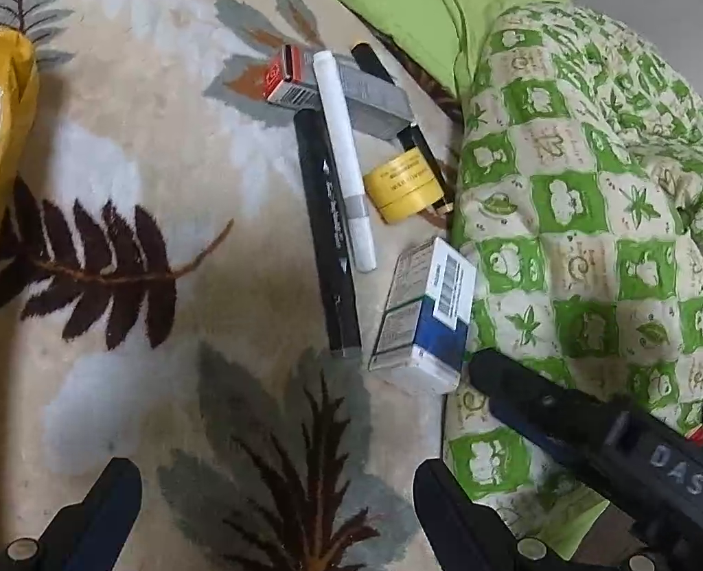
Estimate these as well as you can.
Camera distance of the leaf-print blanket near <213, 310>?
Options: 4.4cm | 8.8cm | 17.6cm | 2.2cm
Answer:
17.6cm
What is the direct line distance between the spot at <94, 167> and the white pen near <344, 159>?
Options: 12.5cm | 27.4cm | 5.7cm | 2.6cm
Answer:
12.5cm
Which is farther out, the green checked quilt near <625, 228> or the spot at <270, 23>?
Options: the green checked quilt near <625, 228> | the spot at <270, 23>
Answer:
the spot at <270, 23>
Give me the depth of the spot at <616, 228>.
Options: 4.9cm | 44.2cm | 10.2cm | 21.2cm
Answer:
21.2cm
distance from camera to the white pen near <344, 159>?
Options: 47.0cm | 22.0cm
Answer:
22.0cm
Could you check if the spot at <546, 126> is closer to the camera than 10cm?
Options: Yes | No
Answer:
No
